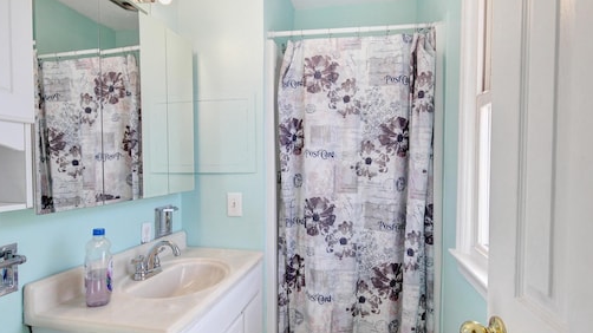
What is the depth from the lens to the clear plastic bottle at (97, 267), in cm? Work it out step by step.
Edge pixels: (98, 227), (97, 307)
True span parallel to the image plane ≈ 28.0 cm
Span in pixels = √((98 - 97)² + (307 - 227)²) = 80 px
Focal length ≈ 310 px
Distance = focal length × true span / span in pixels = 310 × 28.0 / 80 = 108.5 cm
